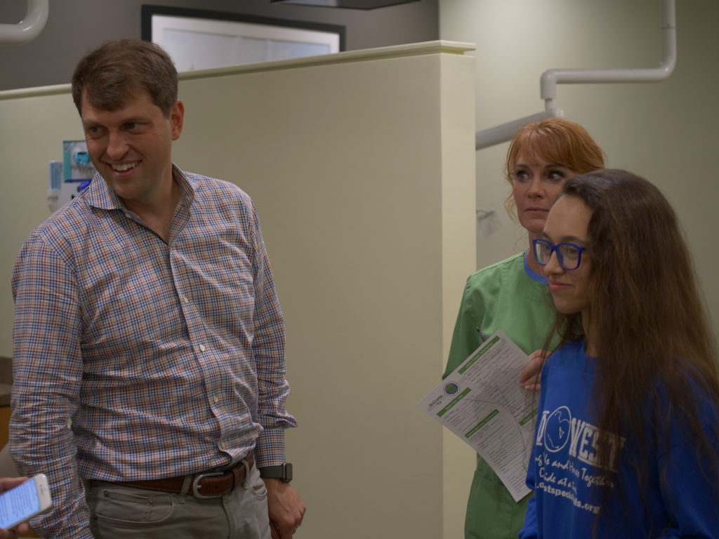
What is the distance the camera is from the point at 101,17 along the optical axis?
14.5 feet

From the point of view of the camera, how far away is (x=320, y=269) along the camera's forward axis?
9.80 feet

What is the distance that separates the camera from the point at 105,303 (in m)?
1.55

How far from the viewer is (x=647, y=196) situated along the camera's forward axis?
1.27 metres

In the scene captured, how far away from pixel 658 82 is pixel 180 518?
330 cm

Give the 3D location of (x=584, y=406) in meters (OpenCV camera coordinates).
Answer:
(0.32, 0.20, 1.28)

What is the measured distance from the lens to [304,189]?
9.84ft

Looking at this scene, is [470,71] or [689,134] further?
[689,134]

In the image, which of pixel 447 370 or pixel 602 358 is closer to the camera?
pixel 602 358

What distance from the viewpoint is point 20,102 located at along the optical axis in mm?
3842

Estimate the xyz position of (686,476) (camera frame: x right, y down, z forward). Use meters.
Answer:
(0.42, 0.26, 1.15)

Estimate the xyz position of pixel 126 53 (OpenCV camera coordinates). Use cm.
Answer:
(-41, -38, 159)

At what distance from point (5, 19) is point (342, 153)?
7.03 ft

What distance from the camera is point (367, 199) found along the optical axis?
2850 millimetres

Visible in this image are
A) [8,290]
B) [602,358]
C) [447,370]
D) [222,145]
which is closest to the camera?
[602,358]

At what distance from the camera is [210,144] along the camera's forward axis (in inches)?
127

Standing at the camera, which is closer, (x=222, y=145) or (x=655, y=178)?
(x=222, y=145)

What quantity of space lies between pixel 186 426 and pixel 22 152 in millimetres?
2658

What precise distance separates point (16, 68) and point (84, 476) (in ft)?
10.3

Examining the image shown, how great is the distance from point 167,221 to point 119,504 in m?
0.52

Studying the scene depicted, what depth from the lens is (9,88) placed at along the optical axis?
13.7 feet

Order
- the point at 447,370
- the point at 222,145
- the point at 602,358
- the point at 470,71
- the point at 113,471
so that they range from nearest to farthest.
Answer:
1. the point at 602,358
2. the point at 113,471
3. the point at 447,370
4. the point at 470,71
5. the point at 222,145

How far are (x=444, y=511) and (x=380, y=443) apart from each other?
0.30m
